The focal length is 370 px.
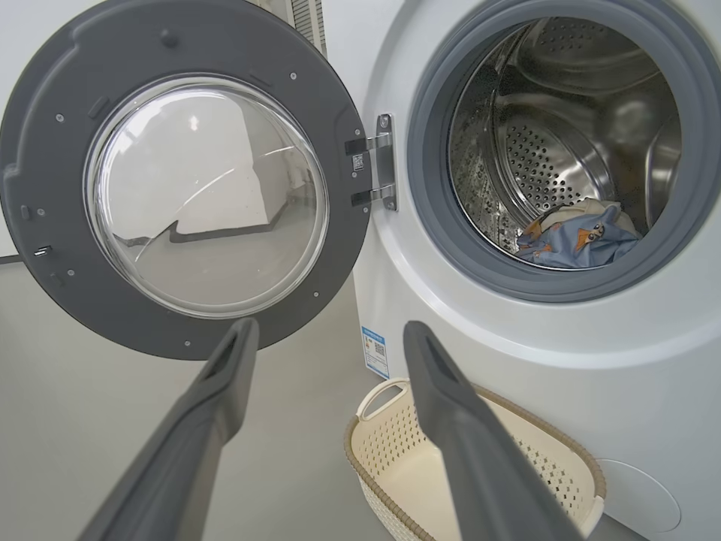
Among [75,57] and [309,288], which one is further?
[309,288]

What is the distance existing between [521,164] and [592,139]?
11.2cm

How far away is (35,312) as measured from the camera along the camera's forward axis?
1.131 meters

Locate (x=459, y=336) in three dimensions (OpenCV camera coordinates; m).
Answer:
(0.139, 0.094, 0.541)

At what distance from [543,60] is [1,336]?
156.2 cm

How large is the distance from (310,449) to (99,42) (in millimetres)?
632

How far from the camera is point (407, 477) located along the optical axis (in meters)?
0.571

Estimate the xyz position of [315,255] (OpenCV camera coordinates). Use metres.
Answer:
(-0.059, -0.019, 0.490)

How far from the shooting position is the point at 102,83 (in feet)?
1.088

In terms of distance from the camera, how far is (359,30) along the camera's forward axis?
17.09 inches

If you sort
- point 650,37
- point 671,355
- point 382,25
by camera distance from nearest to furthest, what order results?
point 650,37 < point 671,355 < point 382,25

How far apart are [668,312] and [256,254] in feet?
1.382

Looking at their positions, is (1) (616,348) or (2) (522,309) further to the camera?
(2) (522,309)

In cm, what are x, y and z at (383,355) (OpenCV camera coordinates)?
(4.3, 15.9, 70.4)

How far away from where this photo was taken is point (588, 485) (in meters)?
0.437

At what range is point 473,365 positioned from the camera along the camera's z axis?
0.544 meters

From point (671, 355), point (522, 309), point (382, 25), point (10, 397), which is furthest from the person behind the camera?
point (10, 397)

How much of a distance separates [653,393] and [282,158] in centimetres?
45.1

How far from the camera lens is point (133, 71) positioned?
1.115ft

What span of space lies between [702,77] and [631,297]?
195 millimetres

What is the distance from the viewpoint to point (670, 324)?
1.191 feet

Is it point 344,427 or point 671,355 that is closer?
point 671,355

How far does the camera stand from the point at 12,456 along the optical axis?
61.7 centimetres
